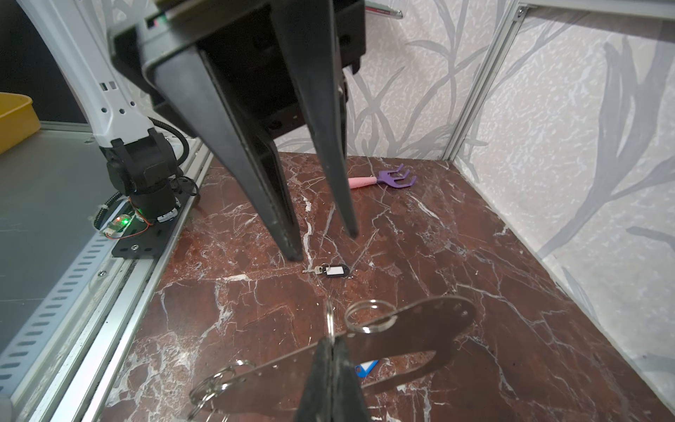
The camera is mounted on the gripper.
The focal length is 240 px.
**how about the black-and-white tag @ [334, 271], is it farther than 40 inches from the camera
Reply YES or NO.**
NO.

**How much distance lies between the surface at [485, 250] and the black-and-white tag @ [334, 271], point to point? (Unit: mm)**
Roughly 329 millimetres.

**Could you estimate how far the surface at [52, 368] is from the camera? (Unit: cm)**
Approximately 27.1 centimetres.

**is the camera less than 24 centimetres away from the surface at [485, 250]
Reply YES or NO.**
NO.

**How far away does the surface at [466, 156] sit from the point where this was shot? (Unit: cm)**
Approximately 74.6 centimetres.

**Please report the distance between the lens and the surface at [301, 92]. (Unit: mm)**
Close to 81 millimetres.

